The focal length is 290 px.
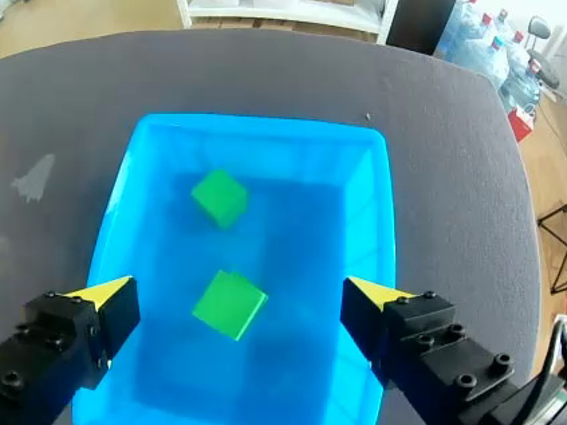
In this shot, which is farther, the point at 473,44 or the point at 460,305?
the point at 473,44

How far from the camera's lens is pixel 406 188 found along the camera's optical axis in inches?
9.46

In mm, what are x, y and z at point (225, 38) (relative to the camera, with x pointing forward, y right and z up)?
(303, -69, 219)

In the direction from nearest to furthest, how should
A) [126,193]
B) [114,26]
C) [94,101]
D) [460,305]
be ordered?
[126,193] < [460,305] < [94,101] < [114,26]

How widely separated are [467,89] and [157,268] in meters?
0.409

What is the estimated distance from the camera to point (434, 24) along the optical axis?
1.093 metres

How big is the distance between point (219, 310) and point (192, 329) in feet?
0.232

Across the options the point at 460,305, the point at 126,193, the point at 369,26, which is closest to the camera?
the point at 126,193

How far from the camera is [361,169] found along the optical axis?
0.639ft

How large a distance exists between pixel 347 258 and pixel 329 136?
9.0 centimetres

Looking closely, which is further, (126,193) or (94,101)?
(94,101)

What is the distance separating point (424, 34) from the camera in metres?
1.171

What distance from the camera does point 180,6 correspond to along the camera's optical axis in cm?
114.4

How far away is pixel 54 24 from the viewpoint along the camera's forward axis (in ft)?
4.726

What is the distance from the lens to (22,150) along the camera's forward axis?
0.241m

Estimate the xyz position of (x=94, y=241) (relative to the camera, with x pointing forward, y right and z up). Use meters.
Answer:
(0.213, -0.167, -0.031)

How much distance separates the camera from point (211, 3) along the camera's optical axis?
1155mm

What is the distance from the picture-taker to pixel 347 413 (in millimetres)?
136

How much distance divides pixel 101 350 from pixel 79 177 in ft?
0.774

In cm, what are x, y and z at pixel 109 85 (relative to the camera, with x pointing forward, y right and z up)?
(27.5, -21.3, 15.4)

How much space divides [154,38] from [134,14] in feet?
5.998

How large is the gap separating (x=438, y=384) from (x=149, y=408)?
0.699 feet
